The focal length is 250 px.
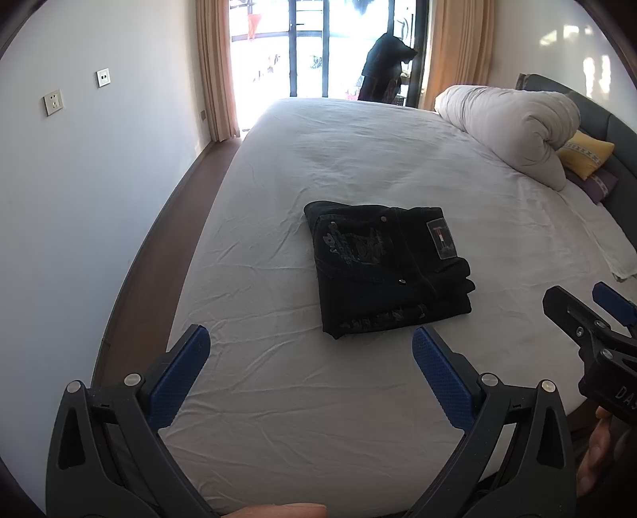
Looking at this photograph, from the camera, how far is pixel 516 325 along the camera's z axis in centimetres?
29.6

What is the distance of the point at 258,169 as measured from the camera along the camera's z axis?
55.1 cm

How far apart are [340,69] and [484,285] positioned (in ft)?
8.70

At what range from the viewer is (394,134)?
32.54 inches

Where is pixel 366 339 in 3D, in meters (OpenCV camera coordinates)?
(0.067, 0.101, 0.298)

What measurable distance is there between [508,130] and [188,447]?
1.37m

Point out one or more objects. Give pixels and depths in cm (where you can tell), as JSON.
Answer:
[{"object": "white bed", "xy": [358, 159], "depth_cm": 62.3}, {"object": "wall", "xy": [59, 179]}]

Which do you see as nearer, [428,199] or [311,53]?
[428,199]

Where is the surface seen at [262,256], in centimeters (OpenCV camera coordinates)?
(-8.0, -0.5, 37.9)

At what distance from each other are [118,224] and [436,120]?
182.8 cm

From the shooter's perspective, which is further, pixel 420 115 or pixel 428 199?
pixel 420 115

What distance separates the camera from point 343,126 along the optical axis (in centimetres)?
83.1

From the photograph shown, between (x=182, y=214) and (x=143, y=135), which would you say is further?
(x=182, y=214)

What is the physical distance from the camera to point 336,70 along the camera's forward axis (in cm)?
204.6

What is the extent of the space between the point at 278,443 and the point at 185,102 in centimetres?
206.7

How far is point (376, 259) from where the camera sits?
34.5cm

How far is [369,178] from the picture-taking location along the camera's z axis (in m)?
0.55

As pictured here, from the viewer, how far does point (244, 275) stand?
35.8 cm
